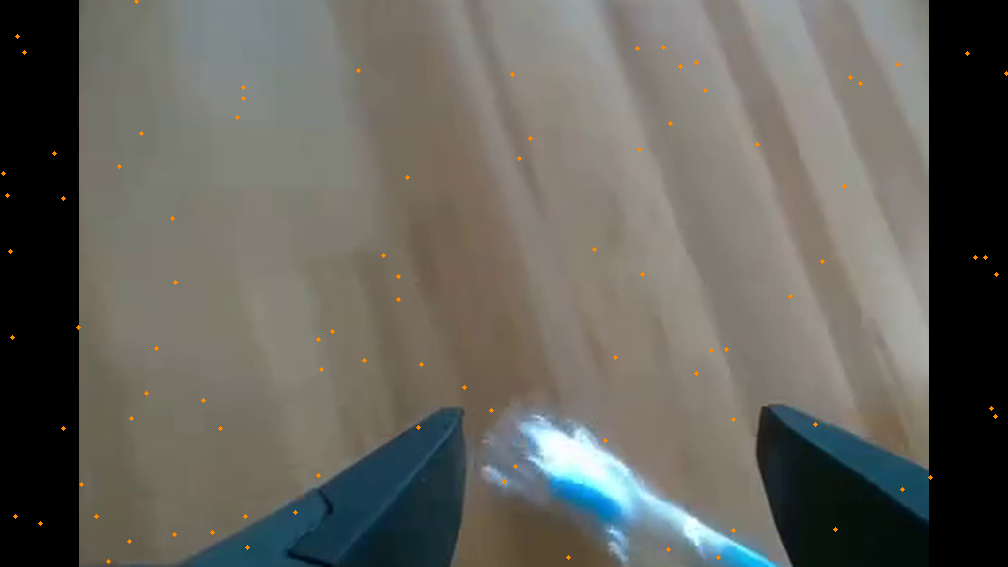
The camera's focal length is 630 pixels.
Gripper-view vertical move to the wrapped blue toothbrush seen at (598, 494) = down
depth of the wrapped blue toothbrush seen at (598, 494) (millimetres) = 184
